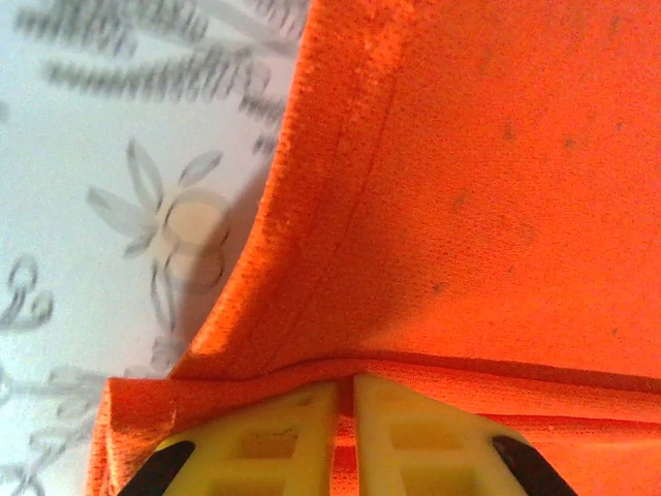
The spot at pixel <530, 401> appears at a camera distance of 11.2 cm.
In the real scene, the spot at pixel <97, 431> and the spot at pixel <610, 114> are separated by 12.3 cm, point to point.
The spot at pixel <97, 431> appears at a camera distance of 7.2 cm.
In camera coordinates, the spot at pixel <244, 276> has a depth of 7.0 cm.
Seen from the camera, the spot at pixel <610, 114> lies at a depth of 8.9 cm.
The estimated depth of the spot at pixel <410, 45> from the camera is 6.7 cm.
The spot at pixel <599, 229> is at a depth of 10.0 cm.
